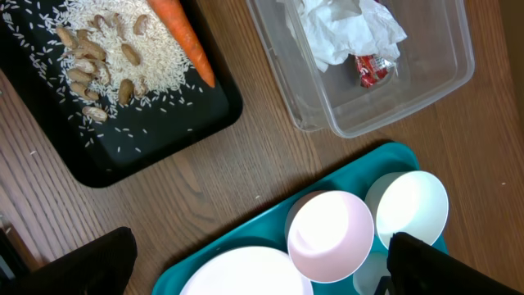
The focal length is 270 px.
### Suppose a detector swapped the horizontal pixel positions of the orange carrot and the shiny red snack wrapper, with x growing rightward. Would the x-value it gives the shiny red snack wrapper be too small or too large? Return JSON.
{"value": "too small"}

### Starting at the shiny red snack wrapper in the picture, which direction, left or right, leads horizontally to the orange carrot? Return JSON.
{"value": "left"}

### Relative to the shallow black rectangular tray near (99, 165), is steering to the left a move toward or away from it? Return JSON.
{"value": "toward"}

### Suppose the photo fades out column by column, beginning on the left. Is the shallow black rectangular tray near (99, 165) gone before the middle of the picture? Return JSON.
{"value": "yes"}

